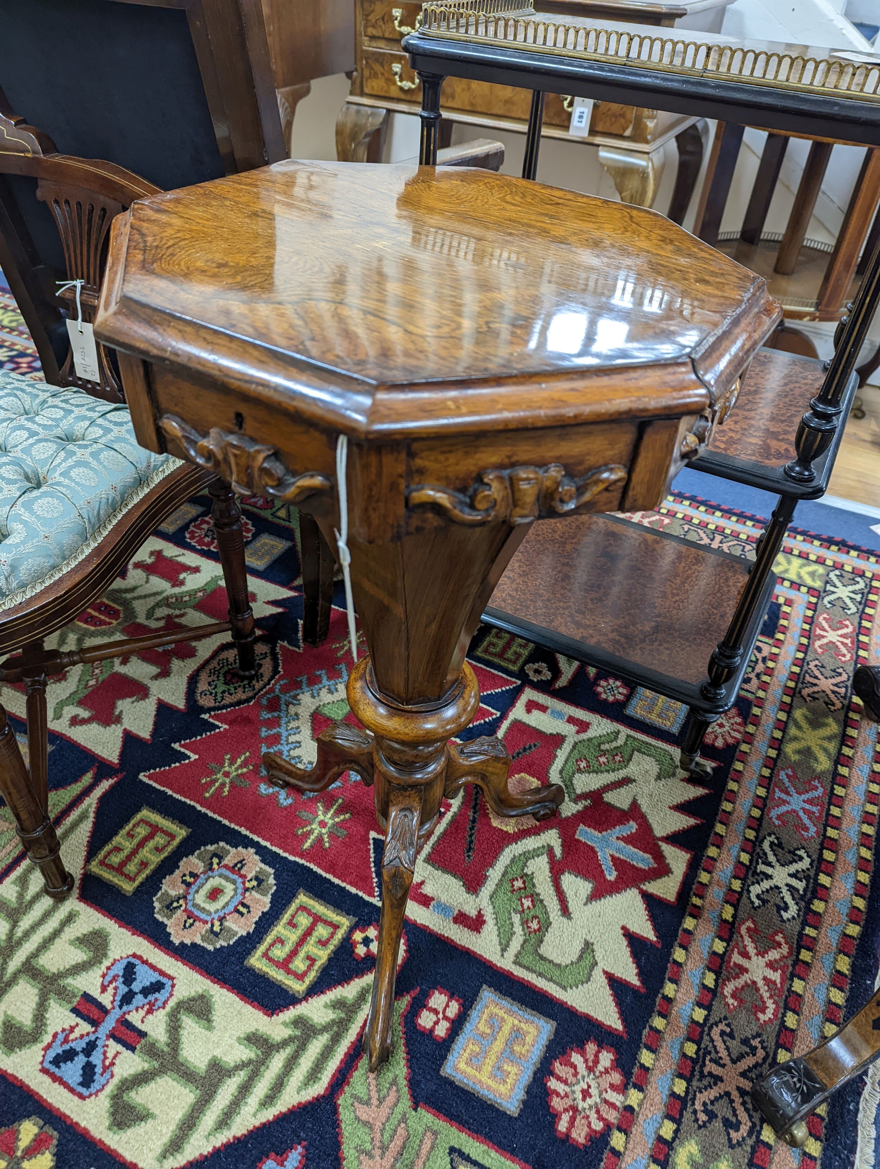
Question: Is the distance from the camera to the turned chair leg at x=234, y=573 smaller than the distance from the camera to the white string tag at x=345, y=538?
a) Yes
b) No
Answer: b)

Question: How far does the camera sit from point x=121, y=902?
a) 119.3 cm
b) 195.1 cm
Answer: a)

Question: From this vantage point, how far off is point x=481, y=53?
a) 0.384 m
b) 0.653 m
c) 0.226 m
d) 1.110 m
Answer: d)

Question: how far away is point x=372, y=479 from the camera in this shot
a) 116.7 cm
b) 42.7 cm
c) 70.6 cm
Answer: c)

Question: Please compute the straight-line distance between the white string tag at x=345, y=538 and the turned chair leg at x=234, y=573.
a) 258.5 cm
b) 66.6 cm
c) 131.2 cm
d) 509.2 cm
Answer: b)

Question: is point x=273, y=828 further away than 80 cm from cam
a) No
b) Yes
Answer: b)

